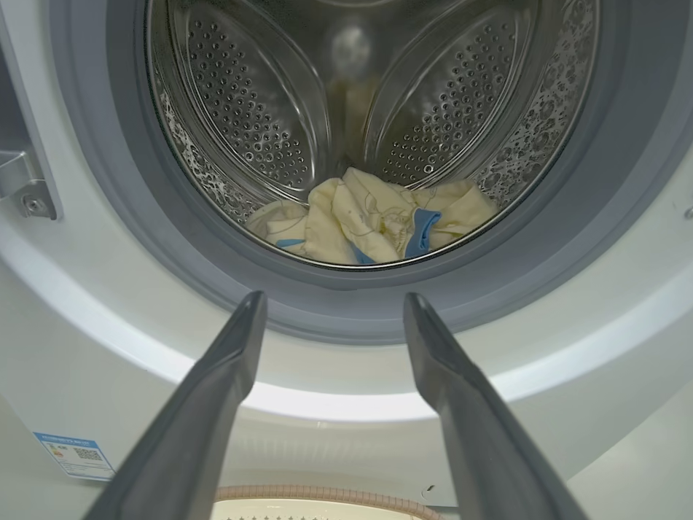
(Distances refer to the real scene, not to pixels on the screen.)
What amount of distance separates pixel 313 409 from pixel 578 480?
1.558 ft

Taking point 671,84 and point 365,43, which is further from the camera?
point 365,43

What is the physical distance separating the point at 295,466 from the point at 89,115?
1.192 feet

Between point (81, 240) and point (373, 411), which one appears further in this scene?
point (373, 411)

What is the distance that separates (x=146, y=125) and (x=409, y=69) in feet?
1.281

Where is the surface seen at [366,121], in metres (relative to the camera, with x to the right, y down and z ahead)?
(0.029, -0.205, 0.522)

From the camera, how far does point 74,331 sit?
246 mm

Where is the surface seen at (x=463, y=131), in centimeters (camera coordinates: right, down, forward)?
(17.7, -19.4, 53.8)

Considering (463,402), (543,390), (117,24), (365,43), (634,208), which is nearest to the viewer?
(463,402)

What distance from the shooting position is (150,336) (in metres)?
0.271

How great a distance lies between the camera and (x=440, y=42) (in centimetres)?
46.2

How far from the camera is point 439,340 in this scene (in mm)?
82

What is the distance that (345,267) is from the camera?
33.3 centimetres

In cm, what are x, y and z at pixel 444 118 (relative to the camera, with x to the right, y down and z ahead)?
(14.6, -21.1, 52.9)

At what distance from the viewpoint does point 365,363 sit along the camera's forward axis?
301mm

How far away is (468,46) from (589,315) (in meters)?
0.384

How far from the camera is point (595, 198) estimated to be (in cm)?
21.5

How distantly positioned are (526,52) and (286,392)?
0.513 m

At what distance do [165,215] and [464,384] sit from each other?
20.0 centimetres

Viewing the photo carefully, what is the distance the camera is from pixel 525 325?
27.5cm

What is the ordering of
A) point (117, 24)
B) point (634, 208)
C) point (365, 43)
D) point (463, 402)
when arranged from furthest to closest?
point (365, 43), point (634, 208), point (117, 24), point (463, 402)

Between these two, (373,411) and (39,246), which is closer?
(39,246)

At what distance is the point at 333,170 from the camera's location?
561 millimetres
